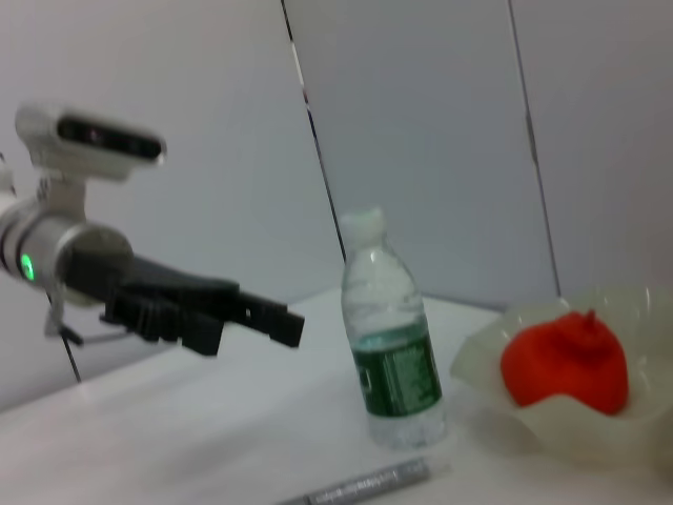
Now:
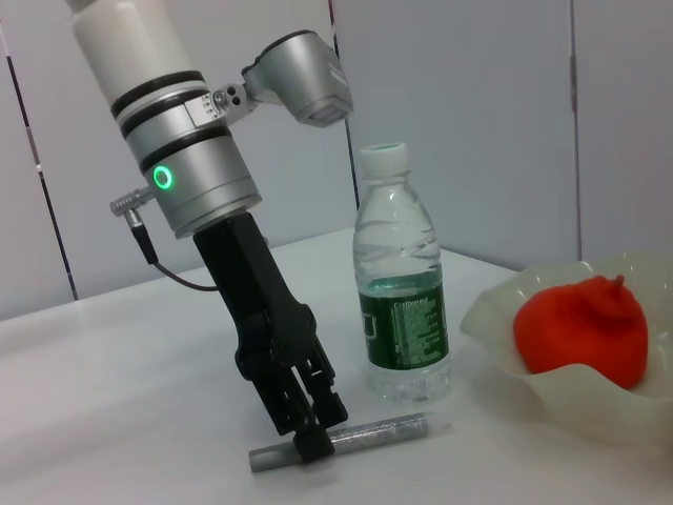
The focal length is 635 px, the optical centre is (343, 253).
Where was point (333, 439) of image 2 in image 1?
[339, 492]
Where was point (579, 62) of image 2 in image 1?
[533, 116]
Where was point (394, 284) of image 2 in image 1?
[384, 337]
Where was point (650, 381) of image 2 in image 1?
[634, 405]
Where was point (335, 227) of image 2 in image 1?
[326, 286]
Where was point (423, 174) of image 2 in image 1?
[403, 228]
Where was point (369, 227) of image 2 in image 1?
[355, 287]
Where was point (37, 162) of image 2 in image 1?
hidden
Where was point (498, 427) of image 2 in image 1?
[496, 464]
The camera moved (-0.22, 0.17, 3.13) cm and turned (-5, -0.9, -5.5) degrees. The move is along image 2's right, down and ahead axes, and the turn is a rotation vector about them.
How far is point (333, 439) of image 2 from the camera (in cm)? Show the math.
In image 1: (339, 492)
Lens distortion: small
Without the rotation = (339, 492) rotated by (5, 0.9, 5.5) degrees = (329, 430)
Parallax in y = 430 - 439 = -9 px, too small to triangulate
Estimated depth ≈ 39.4 cm
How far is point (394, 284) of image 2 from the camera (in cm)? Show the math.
In image 1: (384, 337)
Lens distortion: small
Without the rotation = (384, 337) rotated by (5, 0.9, 5.5) degrees = (388, 285)
Parallax in x = 388 - 394 = -6 px, too small to triangulate
Estimated depth ≈ 41.4 cm
